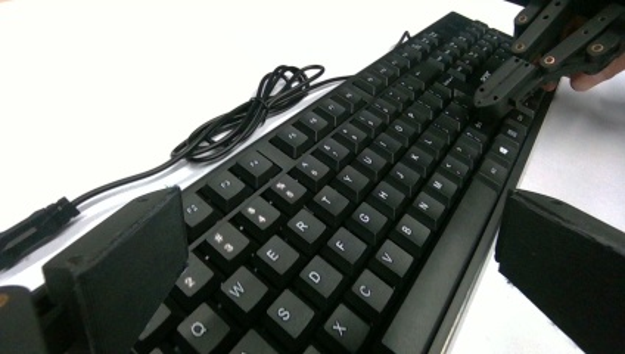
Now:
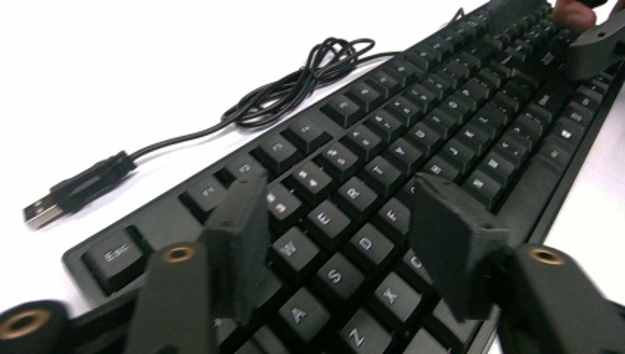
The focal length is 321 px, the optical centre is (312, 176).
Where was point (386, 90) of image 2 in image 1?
[335, 118]
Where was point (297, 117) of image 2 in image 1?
[247, 150]
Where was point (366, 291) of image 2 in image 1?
[316, 326]
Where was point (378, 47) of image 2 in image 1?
[328, 73]
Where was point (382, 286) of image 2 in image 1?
[331, 319]
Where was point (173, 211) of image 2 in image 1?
hidden
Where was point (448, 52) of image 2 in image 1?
[394, 76]
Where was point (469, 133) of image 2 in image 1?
[414, 156]
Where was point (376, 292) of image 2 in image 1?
[326, 326]
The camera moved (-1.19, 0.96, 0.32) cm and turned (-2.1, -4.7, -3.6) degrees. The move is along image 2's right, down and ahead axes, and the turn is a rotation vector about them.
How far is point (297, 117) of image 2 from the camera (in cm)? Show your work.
Same point in image 1: (247, 150)
Lens distortion: small
With the camera's turn undone = (247, 150) rotated by (2.1, 4.7, 3.6) degrees = (276, 135)
Disparity in x = 276 - 297 = -21 px
Pixels from centre = 276 - 312 = -36 px
Depth = (focal length · move right - pixels from centre · move ahead) / disparity = (321 · (-1.19) - (-36) · 0.32) / (-21) = (-381.99 - (-11.52)) / (-21) = -370.47 / (-21) = 17.6 cm
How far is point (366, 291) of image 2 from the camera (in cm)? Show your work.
Same point in image 1: (316, 326)
Lens distortion: small
With the camera's turn undone = (316, 326) rotated by (2.1, 4.7, 3.6) degrees = (333, 313)
Disparity in x = 333 - 366 = -33 px
Pixels from centre = 333 - 312 = 21 px
Depth = (focal length · move right - pixels from centre · move ahead) / disparity = (321 · (-1.19) - 21 · 0.32) / (-33) = (-381.99 - 6.72) / (-33) = -388.71 / (-33) = 11.8 cm
